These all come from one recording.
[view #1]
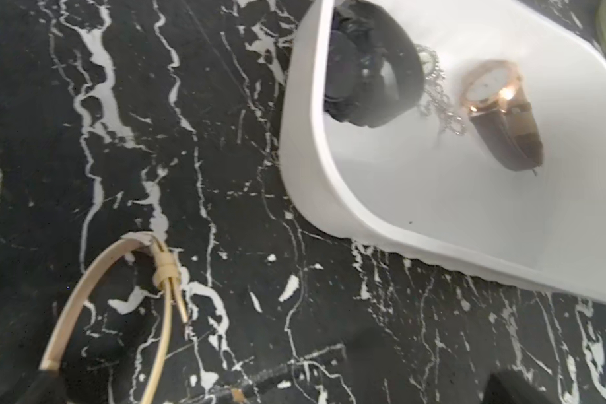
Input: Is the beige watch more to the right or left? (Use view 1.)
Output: Right.
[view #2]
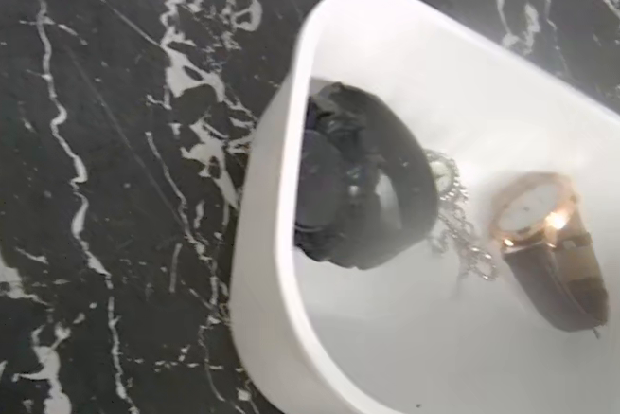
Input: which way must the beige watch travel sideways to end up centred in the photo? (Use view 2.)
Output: Left.
